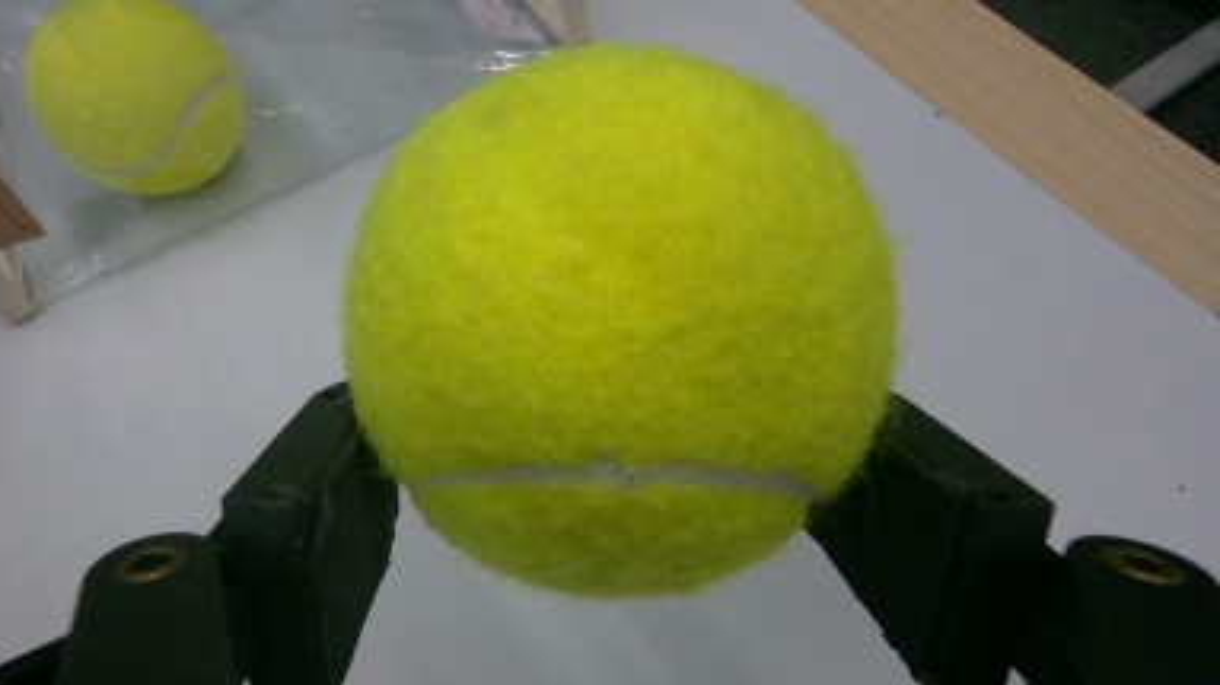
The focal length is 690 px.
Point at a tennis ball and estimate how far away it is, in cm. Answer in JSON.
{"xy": [622, 294], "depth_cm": 5.9}
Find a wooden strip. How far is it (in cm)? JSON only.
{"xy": [1132, 180], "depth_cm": 29.2}
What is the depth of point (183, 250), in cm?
25.6
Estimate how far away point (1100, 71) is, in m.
1.160
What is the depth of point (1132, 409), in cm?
22.9
